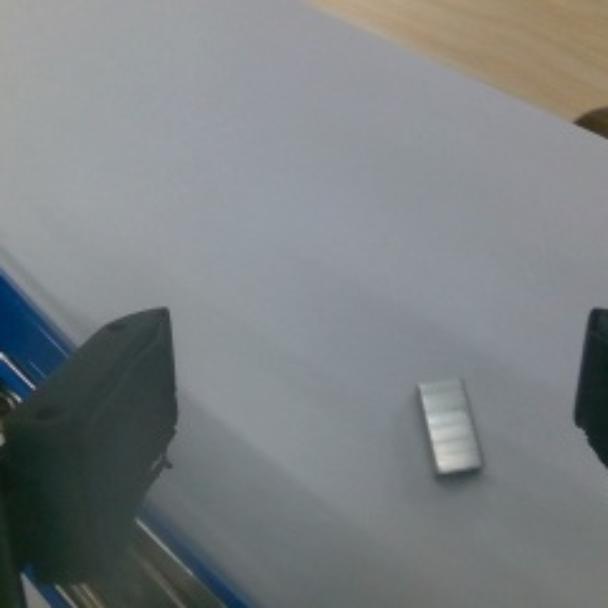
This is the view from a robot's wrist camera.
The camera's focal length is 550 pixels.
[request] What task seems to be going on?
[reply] A gripper seems to be positioned to pick up a small silver block.
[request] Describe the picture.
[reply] Two dark gripper fingers are open over a plain grey surface with a small shiny silver block on it, with blue and metallic parts at the lower left and a light tan surface at the top right.
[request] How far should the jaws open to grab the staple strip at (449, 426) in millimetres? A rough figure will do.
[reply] 13 mm
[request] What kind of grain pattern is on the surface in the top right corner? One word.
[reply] Wood
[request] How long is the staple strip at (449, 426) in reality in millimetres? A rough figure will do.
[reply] 24 mm
